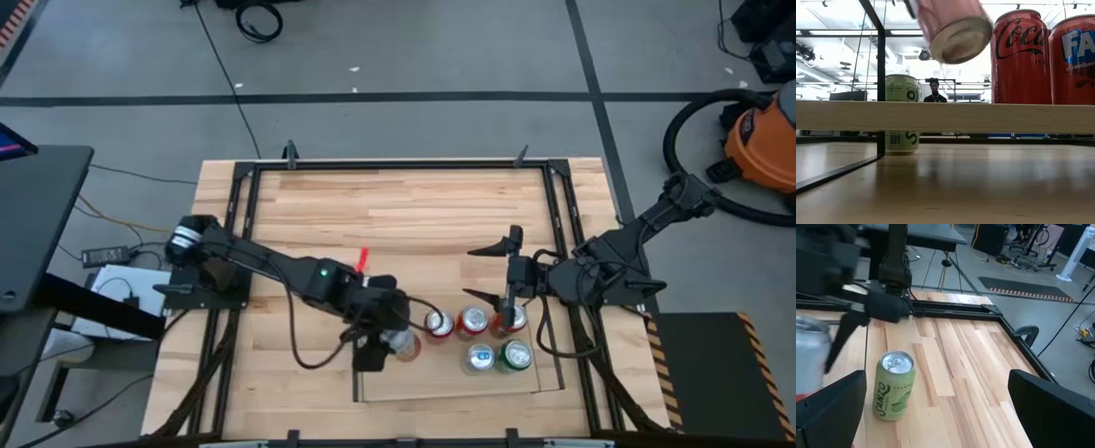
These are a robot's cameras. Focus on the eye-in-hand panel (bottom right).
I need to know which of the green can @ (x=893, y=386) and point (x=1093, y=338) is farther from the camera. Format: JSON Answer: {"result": "point (x=1093, y=338)"}
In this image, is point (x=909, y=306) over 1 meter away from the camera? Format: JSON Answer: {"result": false}
